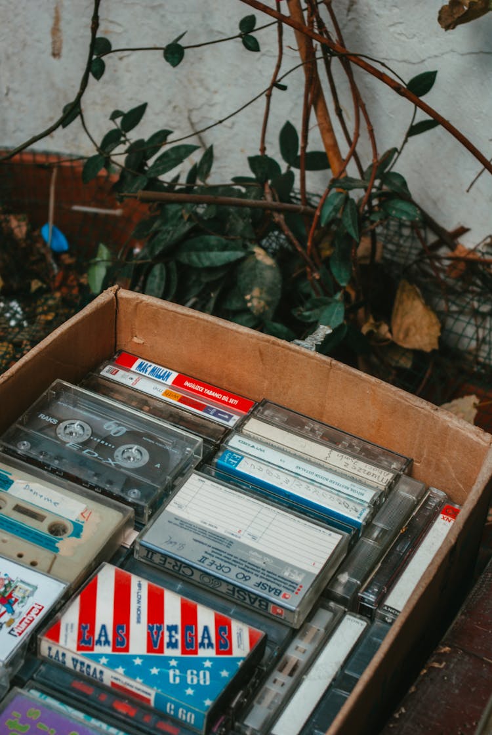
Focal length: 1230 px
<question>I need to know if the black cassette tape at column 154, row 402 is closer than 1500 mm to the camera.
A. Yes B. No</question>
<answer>A</answer>
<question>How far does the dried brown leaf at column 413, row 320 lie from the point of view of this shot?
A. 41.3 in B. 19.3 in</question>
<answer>A</answer>
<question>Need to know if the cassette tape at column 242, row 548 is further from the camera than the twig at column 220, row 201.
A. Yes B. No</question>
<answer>B</answer>
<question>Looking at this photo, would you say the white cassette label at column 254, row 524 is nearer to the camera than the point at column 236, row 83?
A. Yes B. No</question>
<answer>A</answer>
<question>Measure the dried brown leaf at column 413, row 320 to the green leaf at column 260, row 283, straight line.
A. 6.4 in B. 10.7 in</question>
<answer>A</answer>
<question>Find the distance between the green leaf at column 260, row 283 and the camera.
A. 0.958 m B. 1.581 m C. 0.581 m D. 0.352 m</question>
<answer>A</answer>
